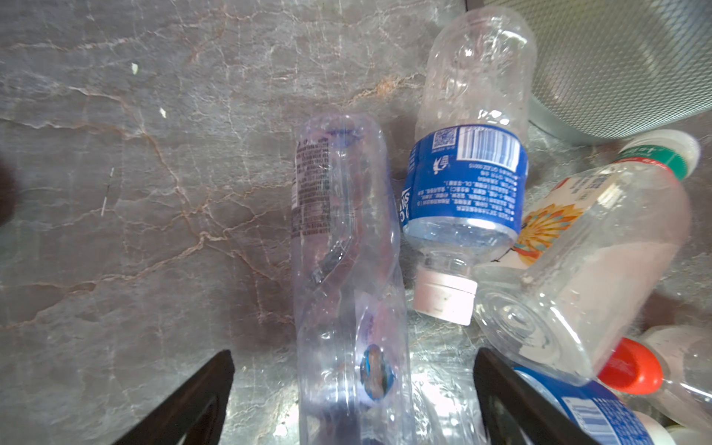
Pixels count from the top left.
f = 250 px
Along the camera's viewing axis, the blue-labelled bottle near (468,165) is 119 mm out.
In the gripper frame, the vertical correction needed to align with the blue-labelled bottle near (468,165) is 56 mm up.
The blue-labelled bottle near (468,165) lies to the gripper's right.
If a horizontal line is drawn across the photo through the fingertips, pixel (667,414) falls below it.
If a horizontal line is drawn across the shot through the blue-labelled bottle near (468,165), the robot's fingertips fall below it.
